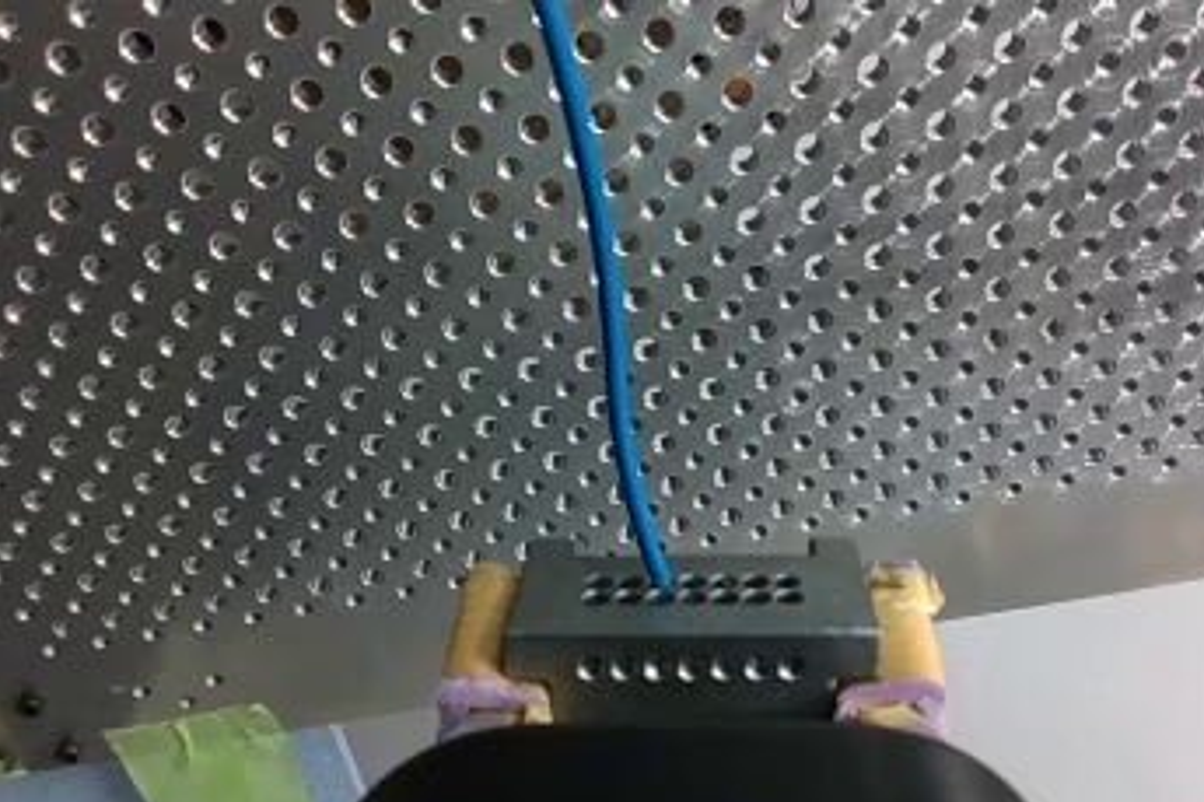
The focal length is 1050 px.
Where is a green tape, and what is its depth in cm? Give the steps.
Pixel: (211, 765)
Opposite edges: (143, 798), (294, 769)
Apparent size = √((294 − 143)² + (798 − 769)²) = 154 px
Actual size ≈ 6.8 cm
Depth = focal length × actual size ÷ apparent size = 1050 × 6.8 ÷ 154 = 46.4 cm
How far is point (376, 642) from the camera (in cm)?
42.4
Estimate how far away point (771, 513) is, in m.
0.405
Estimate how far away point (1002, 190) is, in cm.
33.5
